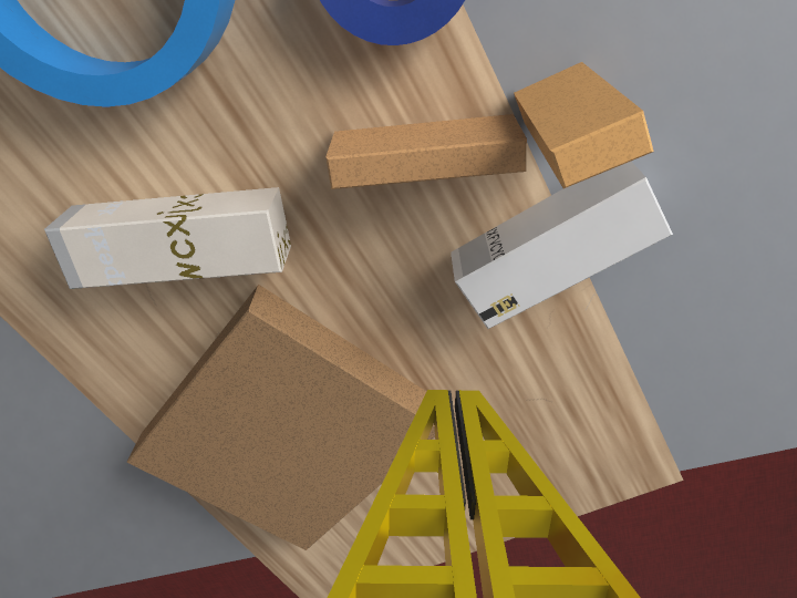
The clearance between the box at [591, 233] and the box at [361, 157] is 28 mm.
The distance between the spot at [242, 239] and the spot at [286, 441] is 113 mm.
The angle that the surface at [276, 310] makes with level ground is 90 degrees.
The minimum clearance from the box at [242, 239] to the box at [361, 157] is 29 mm.
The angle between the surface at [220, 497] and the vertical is 90 degrees.
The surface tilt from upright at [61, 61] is 0 degrees.
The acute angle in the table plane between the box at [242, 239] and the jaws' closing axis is 7 degrees.
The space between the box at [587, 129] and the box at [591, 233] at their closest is 30 mm.
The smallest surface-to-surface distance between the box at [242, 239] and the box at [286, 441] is 18 mm.
